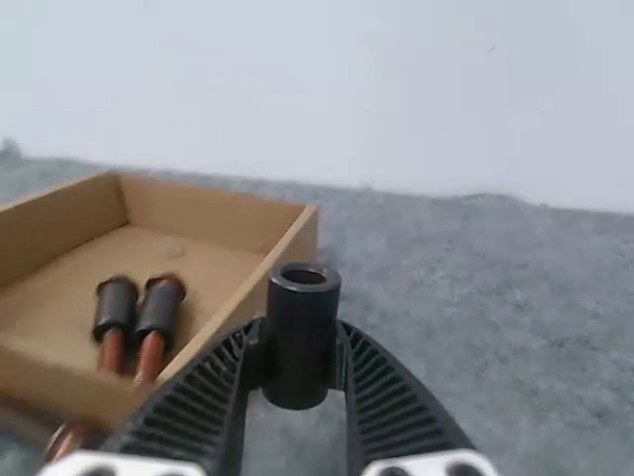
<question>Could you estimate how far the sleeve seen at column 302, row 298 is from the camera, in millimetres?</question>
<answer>around 101 mm</answer>
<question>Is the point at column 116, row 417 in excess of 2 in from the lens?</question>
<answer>yes</answer>
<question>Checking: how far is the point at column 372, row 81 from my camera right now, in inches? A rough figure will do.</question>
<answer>around 14 in</answer>
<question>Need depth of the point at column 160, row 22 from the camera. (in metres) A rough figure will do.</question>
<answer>around 0.35 m</answer>
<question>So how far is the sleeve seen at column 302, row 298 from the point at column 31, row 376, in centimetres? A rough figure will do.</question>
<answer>around 11 cm</answer>
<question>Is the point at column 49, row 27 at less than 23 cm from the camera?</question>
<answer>no</answer>
